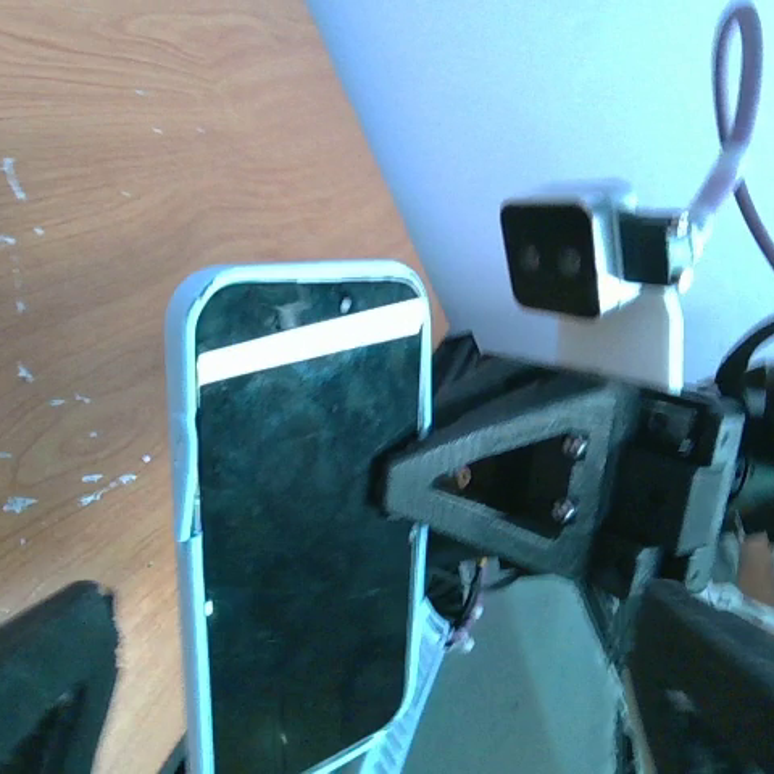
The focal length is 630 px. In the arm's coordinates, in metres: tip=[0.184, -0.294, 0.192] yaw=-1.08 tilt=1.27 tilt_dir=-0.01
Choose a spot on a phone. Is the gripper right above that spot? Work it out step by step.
Phone: at (300, 362)
Going straight down, the gripper lands: left of the picture
Gap right in the picture ≈ 0.016 m
Gap up in the picture ≈ 0.068 m
Picture right, in the arm's axes = (cos(yaw), sin(yaw)) = (cos(-1.08), sin(-1.08)) = (0.471, -0.882)
Picture up, in the arm's axes = (-sin(yaw), cos(yaw)) = (0.882, 0.471)
Move = gap right × picture right + gap up × picture up = 0.016 × (0.471, -0.882) + 0.068 × (0.882, 0.471) = (0.068, 0.018) m
Goal = tip + move = (0.184, -0.294) + (0.068, 0.018) = (0.252, -0.276) m
Distance to move = √(0.068² + 0.018²) = 0.070 m
Lined up (within 0.02 m)? 0.070 ≥ 0.02, so no
